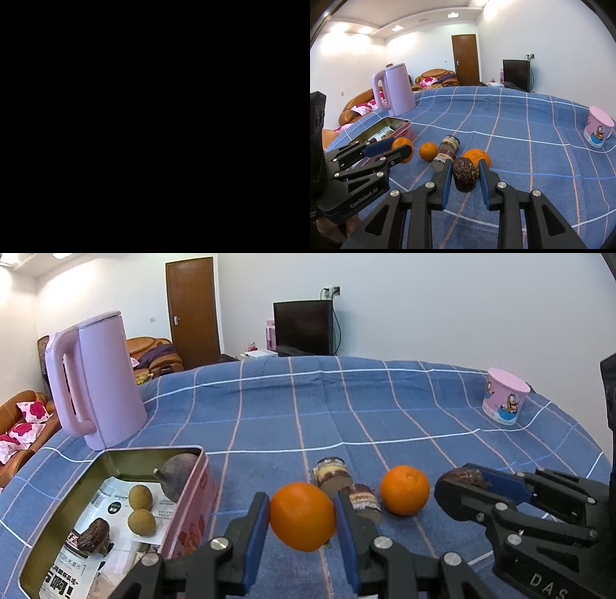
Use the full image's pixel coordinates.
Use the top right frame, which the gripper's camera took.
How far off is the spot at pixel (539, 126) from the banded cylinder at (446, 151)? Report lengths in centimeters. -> 25.0 cm
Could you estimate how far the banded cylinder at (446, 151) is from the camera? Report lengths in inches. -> 7.5 in
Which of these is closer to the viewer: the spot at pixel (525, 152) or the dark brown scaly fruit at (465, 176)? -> the dark brown scaly fruit at (465, 176)
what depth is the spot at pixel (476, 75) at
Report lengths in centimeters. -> 407.2 cm
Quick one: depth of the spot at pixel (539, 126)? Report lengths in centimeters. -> 27.1 cm
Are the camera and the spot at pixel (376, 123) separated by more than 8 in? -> yes
